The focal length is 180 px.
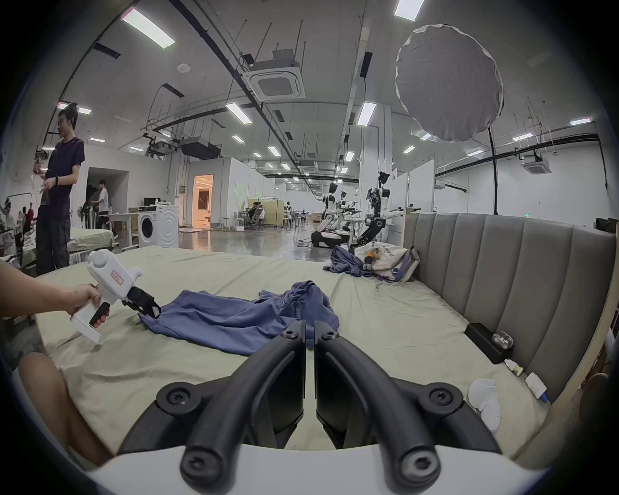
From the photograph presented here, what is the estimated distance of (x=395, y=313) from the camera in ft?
1.707

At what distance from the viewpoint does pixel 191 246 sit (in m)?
3.790

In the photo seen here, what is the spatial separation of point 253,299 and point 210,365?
11.45 inches

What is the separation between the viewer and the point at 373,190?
2571 mm

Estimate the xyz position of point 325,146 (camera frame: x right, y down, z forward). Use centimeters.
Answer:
(72.2, -468.6, 765.2)

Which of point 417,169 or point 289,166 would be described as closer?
point 417,169

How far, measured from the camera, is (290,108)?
5.895m

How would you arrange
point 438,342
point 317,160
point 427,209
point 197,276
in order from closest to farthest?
point 438,342 → point 197,276 → point 427,209 → point 317,160

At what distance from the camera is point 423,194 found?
8.134 feet

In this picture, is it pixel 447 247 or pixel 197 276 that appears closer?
pixel 447 247

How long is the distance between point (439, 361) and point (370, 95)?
7.272m

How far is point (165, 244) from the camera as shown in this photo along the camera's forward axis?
8.358 ft

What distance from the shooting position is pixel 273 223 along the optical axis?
7.821 m

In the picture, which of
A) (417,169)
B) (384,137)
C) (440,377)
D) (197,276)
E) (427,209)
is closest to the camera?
(440,377)

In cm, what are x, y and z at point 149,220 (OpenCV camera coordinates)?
(-271.7, -45.4, 230.6)

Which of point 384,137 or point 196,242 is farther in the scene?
point 384,137

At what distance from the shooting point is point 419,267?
0.813 metres

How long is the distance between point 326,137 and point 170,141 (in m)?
6.768

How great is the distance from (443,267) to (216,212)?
792.6cm

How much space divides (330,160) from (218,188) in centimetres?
522.0

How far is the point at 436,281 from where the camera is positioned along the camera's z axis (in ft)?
2.167

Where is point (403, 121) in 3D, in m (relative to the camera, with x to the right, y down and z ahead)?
(3.692, -4.981, 5.467)

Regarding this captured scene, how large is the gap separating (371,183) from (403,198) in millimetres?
2836
